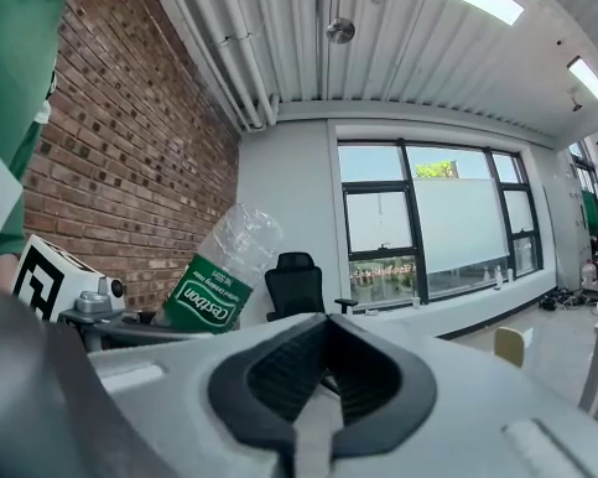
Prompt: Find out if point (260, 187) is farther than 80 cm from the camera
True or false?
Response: true

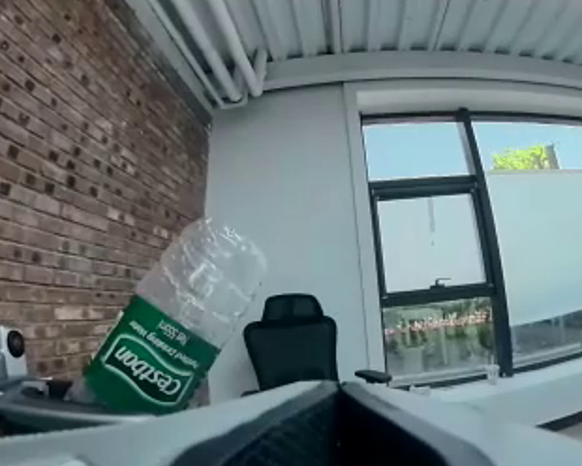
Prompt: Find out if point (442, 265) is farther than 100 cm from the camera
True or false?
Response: true

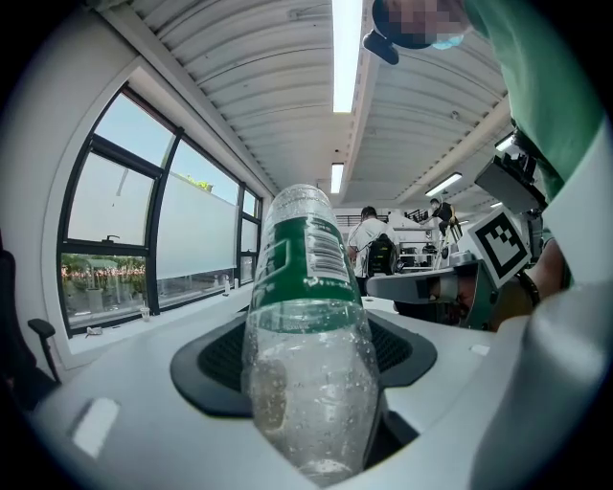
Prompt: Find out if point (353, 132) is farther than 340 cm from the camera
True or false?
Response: false

